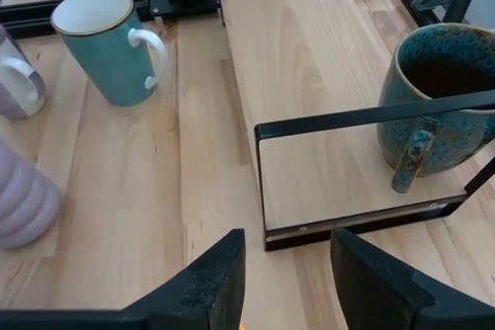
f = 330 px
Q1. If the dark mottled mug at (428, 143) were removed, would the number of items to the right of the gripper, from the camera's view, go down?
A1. yes

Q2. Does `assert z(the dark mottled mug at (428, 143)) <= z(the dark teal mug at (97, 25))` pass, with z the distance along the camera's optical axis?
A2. yes

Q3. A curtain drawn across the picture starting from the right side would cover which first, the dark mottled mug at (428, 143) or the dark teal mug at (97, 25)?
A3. the dark mottled mug

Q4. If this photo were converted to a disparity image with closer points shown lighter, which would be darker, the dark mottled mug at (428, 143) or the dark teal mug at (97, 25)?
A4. the dark teal mug

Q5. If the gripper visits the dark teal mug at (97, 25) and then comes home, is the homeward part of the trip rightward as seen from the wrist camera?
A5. yes

